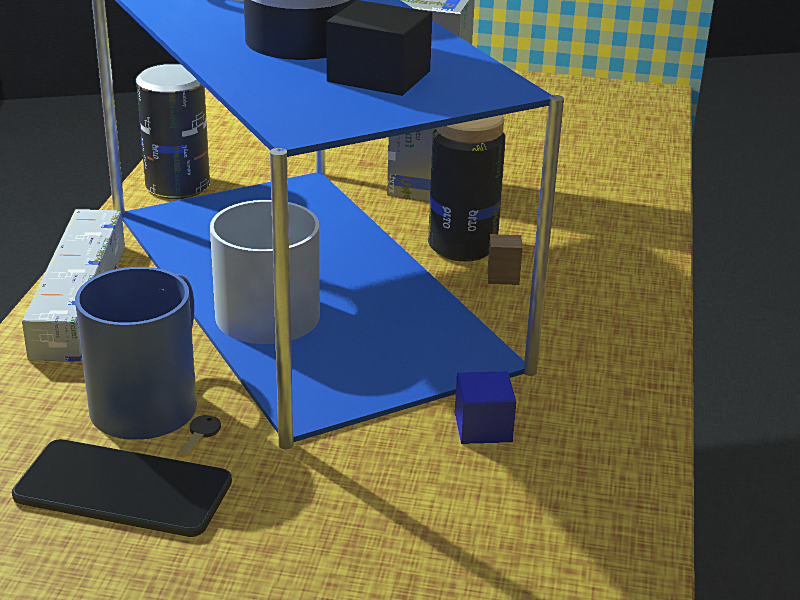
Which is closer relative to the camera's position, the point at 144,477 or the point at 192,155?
the point at 144,477

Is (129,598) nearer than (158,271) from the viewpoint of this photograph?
Yes

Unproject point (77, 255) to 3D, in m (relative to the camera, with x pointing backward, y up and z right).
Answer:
(-1.116, 0.039, -0.281)

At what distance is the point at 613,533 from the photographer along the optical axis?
0.884 m

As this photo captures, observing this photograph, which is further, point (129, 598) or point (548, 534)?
point (548, 534)

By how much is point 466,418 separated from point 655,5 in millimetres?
793

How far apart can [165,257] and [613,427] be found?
1.481ft

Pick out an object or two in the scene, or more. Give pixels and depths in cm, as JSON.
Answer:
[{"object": "mug", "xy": [138, 355], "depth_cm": 92.1}, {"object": "key", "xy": [200, 431], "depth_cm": 96.4}]

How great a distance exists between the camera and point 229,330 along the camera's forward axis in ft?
3.512

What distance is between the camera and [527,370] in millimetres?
1043

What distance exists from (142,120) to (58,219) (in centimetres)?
171.1

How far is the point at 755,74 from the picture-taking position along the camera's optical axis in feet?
12.392

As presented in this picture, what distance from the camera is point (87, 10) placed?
339.4 cm

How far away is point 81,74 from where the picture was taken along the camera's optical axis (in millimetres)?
3480

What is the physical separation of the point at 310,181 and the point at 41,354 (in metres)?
0.387

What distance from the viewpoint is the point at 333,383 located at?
1019 millimetres

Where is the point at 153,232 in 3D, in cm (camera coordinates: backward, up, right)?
(-122.5, 6.5, -23.6)

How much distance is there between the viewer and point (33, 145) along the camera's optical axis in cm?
322.6
